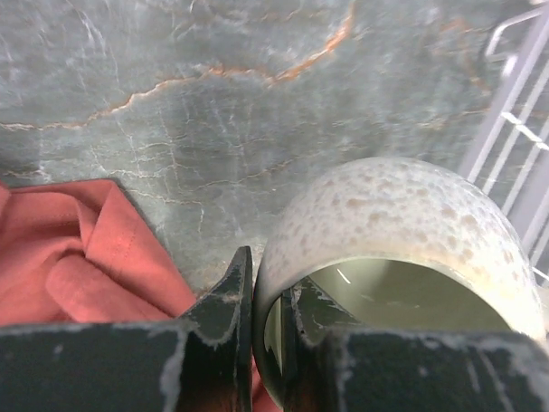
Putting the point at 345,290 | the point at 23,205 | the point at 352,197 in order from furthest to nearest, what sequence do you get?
the point at 23,205 → the point at 345,290 → the point at 352,197

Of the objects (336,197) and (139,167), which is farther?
(139,167)

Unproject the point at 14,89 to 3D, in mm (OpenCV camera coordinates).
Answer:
(-145, -65, 195)

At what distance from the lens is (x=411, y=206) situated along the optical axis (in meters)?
0.094

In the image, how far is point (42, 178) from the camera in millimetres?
205

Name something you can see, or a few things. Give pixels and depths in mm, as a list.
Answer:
- cream mug (404, 225): 89 mm

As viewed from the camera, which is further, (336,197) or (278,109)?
(278,109)

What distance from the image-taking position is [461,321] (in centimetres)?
12.8

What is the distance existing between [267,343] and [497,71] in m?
0.313

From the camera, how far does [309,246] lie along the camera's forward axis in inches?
3.81

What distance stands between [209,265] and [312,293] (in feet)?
0.529

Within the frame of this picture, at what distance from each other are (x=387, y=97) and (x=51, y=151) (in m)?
0.233

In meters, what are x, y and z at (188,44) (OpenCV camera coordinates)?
(-0.054, -0.101, 0.220)

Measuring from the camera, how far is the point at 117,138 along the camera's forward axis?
0.215 metres

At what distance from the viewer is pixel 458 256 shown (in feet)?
0.280

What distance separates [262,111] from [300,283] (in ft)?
0.542

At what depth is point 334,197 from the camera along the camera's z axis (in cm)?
10.4

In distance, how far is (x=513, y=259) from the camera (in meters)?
0.095
